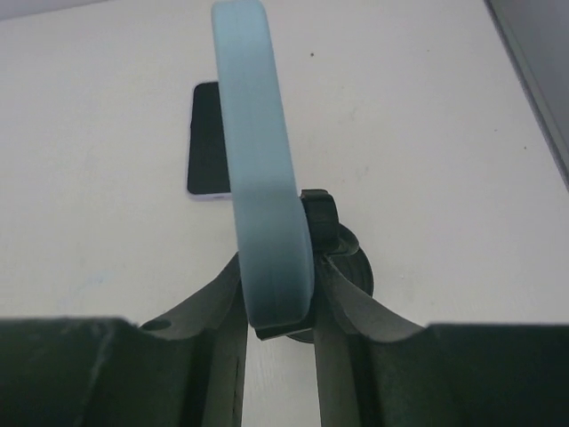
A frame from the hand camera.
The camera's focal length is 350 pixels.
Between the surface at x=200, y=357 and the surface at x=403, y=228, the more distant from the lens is the surface at x=403, y=228.
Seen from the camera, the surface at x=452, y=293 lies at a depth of 322 mm.
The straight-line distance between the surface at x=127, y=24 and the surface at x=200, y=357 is 539 mm.
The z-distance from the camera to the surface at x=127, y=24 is 464 mm.
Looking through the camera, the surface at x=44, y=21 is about 479 mm away.
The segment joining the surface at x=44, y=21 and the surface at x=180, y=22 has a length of 200 mm.
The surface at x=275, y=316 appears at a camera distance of 90 mm.
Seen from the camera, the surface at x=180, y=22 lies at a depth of 457 mm.
